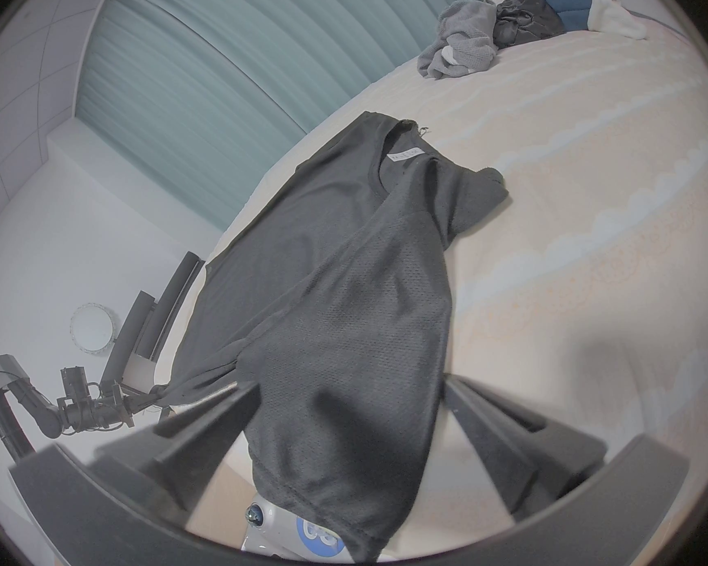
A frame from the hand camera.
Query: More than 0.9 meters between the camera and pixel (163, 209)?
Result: Yep.
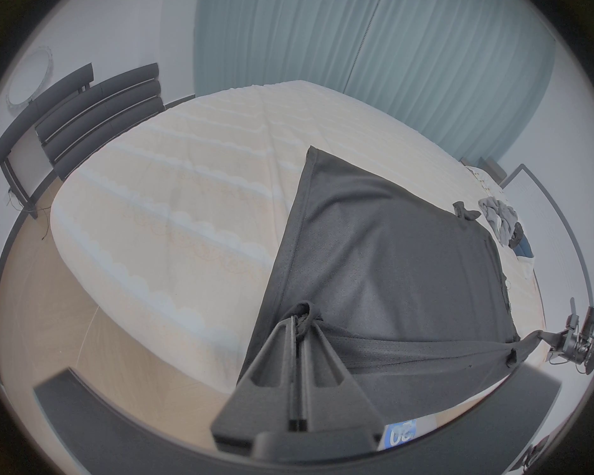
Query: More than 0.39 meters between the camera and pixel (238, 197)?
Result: Nope.
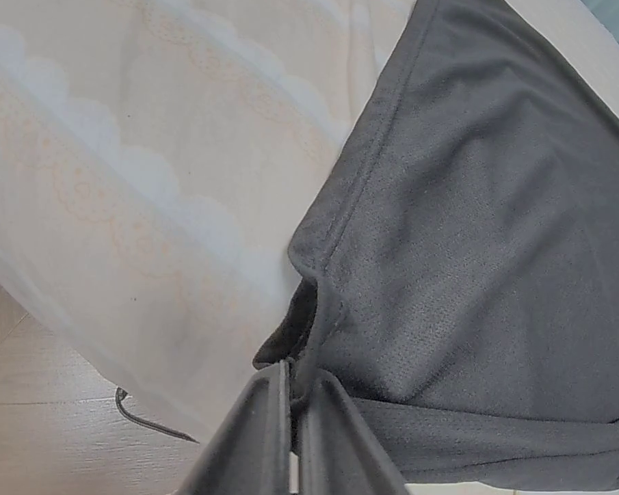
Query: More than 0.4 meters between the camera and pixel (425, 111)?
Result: Nope.
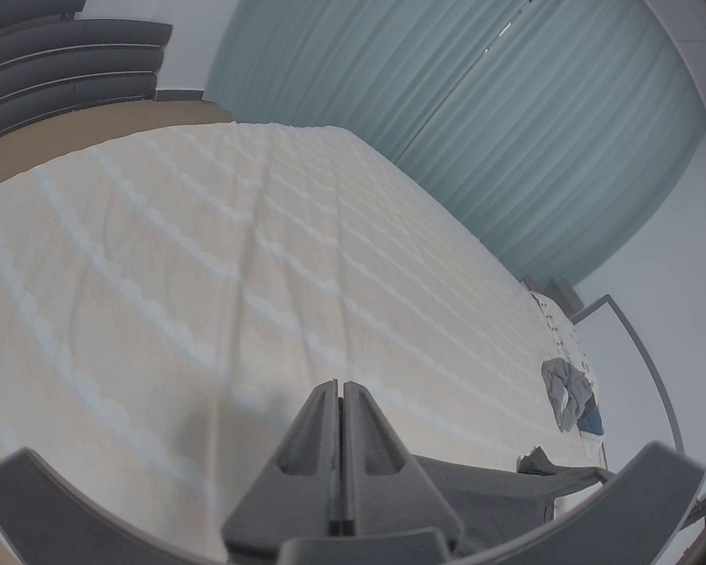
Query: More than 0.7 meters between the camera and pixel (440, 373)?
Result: Nope.
